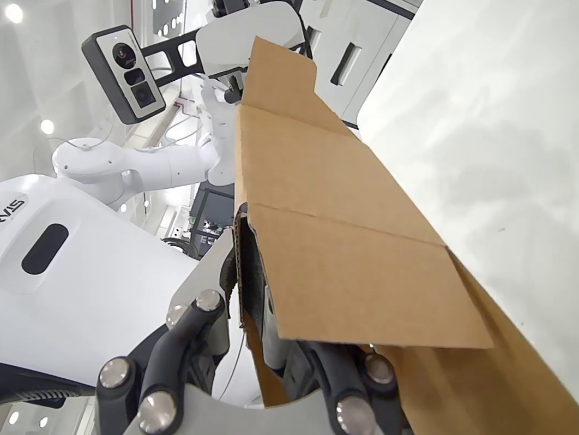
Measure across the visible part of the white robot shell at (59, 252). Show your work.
Real span ≈ 23.9 cm
Edges: (44, 373), (68, 183)
Span in pixels = √((68 − 44)² + (373 − 183)²) = 192 px
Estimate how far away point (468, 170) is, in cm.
29.4
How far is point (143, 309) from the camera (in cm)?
33.2
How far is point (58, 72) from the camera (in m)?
3.932
